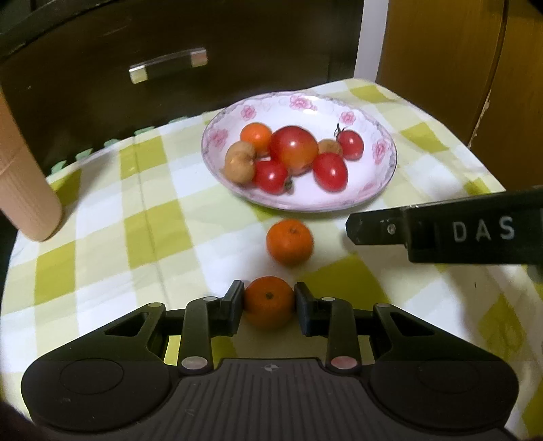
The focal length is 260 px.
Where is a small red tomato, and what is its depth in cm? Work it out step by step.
Location: (331, 173)
Edges: (327, 152), (333, 192)
Apparent size = sqrt((333 - 327)**2 + (192 - 152)**2) = 40 px
Real size ~ 3.4 cm
Depth = focal length * real size / apparent size = 260 * 3.4 / 40 = 22.1 cm
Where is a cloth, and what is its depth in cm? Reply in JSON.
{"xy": [151, 228], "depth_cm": 20.0}
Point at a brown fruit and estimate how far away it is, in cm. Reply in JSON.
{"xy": [326, 146], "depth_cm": 21.9}
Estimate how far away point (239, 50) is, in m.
0.258
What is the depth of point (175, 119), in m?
0.296
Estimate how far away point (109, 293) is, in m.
0.163
